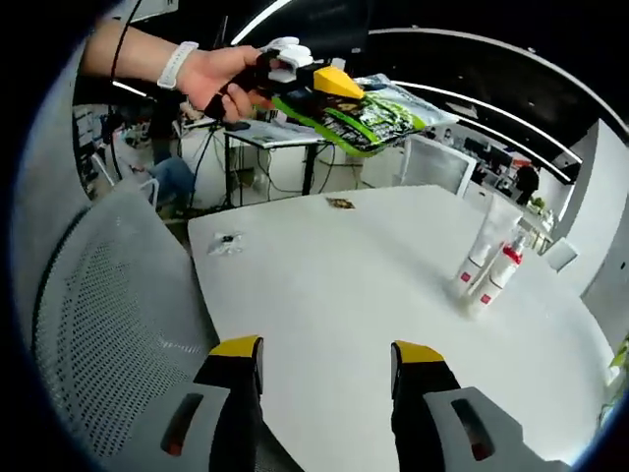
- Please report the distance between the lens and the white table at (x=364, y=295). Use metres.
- 0.285 m
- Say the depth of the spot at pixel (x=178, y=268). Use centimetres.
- 23.3 cm
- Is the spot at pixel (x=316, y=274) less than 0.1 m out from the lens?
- no
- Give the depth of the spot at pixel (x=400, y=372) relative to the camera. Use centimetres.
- 7.7 cm
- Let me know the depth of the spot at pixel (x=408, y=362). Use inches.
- 3.2 in
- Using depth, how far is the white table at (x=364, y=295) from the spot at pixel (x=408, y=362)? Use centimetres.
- 20.5 cm
